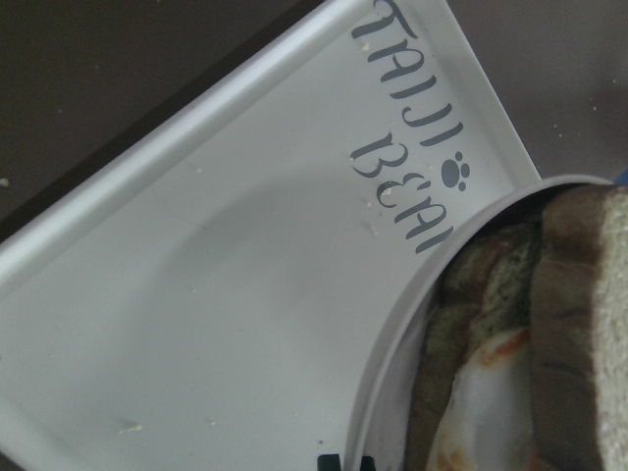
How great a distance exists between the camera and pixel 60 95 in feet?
0.526

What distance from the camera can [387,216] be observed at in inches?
8.71

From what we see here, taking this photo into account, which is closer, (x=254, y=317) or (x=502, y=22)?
(x=254, y=317)

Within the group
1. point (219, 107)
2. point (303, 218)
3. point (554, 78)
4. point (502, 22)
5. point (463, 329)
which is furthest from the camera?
point (554, 78)

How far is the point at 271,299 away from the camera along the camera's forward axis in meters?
0.196

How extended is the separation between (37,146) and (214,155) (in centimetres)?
6.1

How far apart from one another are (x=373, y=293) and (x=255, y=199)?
0.243 ft

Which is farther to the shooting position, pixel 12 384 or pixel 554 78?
pixel 554 78

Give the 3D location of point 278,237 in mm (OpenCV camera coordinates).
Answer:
(-16, 0, 196)

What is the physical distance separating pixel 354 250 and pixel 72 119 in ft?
0.415

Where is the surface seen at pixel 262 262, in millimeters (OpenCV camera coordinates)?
(-22, 10, 194)

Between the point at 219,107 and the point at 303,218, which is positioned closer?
the point at 219,107

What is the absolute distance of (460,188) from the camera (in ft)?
0.794

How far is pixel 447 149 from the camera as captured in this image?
9.32 inches

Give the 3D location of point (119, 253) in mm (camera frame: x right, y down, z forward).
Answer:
(-73, 6, 170)

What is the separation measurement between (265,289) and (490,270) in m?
0.090

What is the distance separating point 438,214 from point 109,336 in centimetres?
16.2

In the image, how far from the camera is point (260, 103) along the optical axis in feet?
0.622

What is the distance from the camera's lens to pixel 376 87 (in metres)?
0.215

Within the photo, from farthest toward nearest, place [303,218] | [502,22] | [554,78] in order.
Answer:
[554,78]
[502,22]
[303,218]

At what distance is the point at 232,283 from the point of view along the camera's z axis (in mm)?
188

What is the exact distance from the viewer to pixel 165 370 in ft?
0.587

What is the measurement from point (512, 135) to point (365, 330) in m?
0.138
